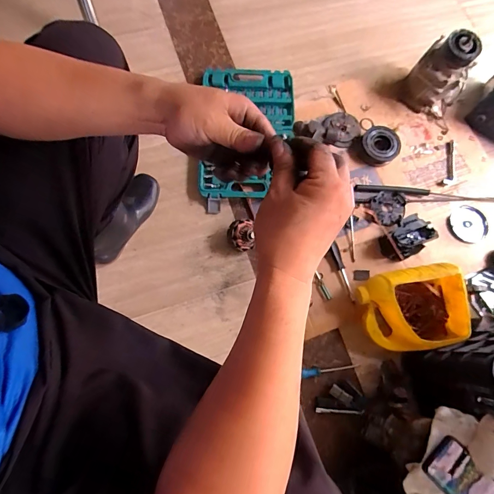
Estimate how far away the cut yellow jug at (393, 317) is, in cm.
78.2
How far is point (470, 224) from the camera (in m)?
0.902
